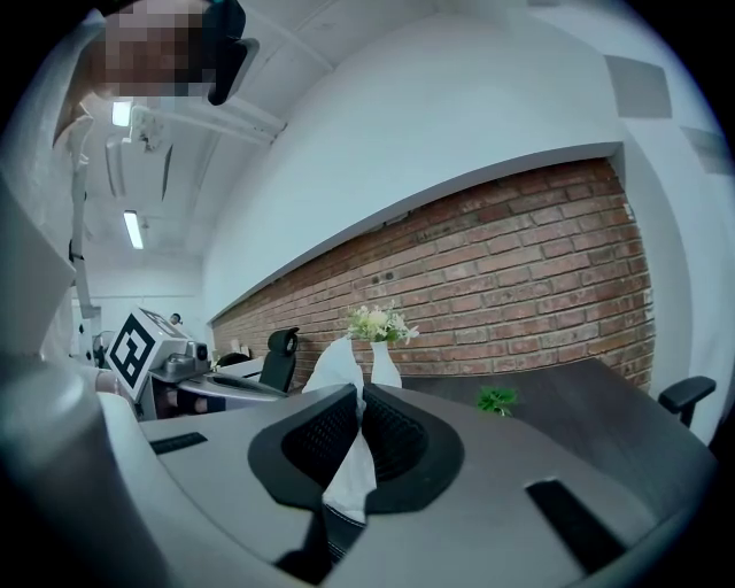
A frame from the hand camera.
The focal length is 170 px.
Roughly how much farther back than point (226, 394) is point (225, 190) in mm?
approximately 1804 mm
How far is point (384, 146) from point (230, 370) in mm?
approximately 1613 mm
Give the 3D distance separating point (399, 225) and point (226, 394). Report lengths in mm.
approximately 767 mm
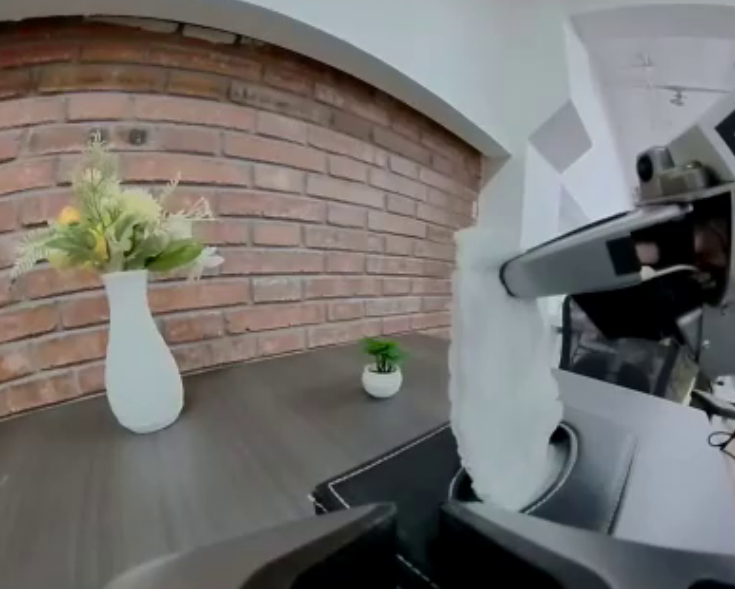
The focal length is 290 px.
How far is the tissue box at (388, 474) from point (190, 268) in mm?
approximately 397 mm
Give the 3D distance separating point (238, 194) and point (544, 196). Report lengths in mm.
approximately 1097 mm
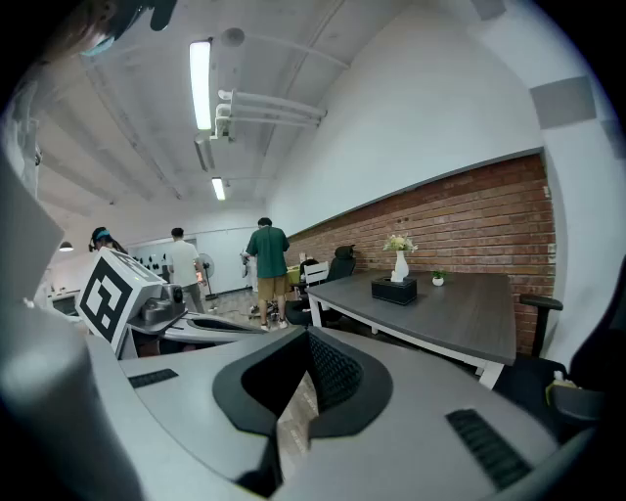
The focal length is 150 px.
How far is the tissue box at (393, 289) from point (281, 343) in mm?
approximately 701 mm
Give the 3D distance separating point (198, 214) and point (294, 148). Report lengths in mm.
approximately 3717 mm
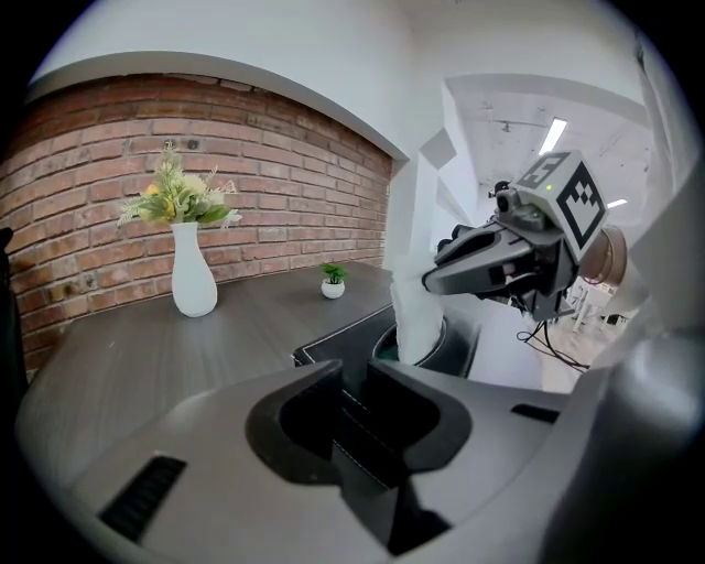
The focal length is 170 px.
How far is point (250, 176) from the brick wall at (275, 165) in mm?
approximately 105 mm
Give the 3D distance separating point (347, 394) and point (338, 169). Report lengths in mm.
approximately 856 mm
